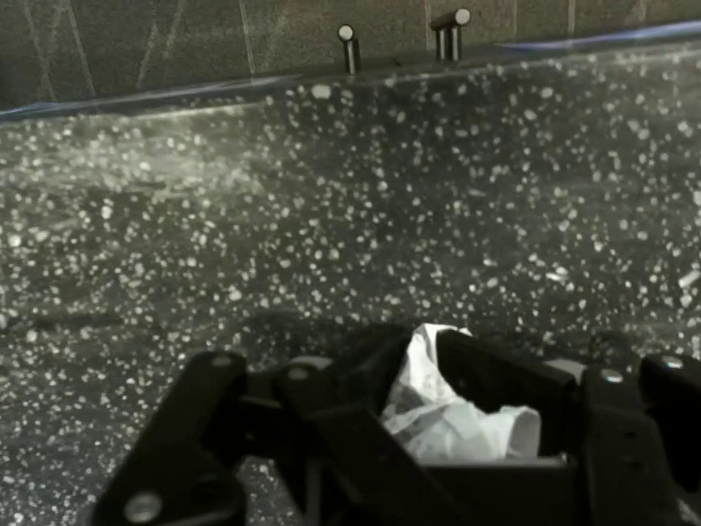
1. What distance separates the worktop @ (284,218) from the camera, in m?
0.144 m
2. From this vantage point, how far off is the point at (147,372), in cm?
16.6 cm
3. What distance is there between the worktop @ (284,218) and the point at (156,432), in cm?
6.7 cm
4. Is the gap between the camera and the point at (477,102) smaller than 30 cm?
yes
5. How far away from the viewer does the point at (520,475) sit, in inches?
3.5 in
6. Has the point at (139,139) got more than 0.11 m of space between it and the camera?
yes
